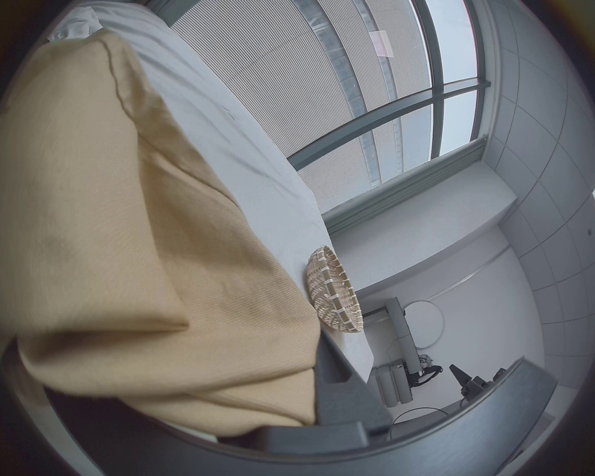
Question: Measure how far the surface at (x=353, y=228) and the surface at (x=351, y=323) are from each other.
[1] 141.3 inches
[2] 67.7 inches
Answer: 2

Question: Please give distance of the surface at (x=424, y=187) from the surface at (x=287, y=246).
[1] 83.2 inches
[2] 162.7 inches
[3] 318.2 inches
[4] 622.4 inches
Answer: 1

Question: Camera distance of the surface at (x=328, y=315)?
[1] 50.8 inches
[2] 13.7 inches
[3] 26.3 inches
[4] 97.8 inches
Answer: 2

